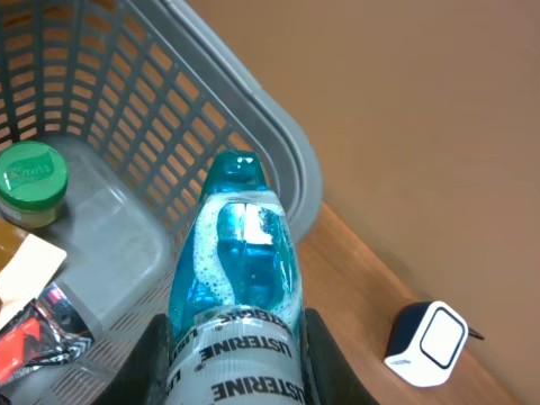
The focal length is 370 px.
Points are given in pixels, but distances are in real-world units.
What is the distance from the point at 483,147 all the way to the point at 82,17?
50.9cm

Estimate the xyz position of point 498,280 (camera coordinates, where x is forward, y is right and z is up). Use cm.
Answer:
(64.2, 38.1, -13.1)

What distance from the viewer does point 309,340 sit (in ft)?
0.255

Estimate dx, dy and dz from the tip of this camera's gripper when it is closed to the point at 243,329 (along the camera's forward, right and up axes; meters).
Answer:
(-0.016, 0.004, 0.006)

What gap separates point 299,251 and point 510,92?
35.7 cm

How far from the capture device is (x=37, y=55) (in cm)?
32.3

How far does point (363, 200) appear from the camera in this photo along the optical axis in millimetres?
680

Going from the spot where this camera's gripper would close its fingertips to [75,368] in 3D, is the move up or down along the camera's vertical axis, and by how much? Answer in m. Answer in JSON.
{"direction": "down", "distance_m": 0.134}

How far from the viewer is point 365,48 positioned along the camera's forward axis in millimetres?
509

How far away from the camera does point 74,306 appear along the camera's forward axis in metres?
0.380

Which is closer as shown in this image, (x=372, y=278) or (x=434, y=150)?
(x=434, y=150)

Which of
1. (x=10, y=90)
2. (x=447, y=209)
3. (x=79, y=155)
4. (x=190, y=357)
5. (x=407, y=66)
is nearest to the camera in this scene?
(x=190, y=357)

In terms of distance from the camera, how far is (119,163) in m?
0.441

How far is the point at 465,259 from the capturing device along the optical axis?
650 millimetres

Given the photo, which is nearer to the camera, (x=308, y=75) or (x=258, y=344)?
(x=258, y=344)

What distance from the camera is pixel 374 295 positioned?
0.667 m

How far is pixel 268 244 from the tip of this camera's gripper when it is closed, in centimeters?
2.5

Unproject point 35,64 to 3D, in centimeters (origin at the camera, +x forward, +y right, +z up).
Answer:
(33.0, -22.6, 13.3)

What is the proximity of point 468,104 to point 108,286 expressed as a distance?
506 mm

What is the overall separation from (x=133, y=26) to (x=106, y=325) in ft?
1.029

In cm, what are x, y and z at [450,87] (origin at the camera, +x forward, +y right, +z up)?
(49.1, 23.2, 14.9)

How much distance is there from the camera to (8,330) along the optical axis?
0.336 metres

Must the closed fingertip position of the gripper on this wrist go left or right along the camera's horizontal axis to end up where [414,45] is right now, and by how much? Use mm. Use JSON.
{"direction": "right", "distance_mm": 192}

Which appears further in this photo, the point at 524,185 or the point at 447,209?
the point at 447,209

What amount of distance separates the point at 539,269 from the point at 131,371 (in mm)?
689

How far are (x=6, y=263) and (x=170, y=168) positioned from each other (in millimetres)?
192

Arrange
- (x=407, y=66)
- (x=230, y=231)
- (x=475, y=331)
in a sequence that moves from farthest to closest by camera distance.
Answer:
(x=475, y=331)
(x=407, y=66)
(x=230, y=231)
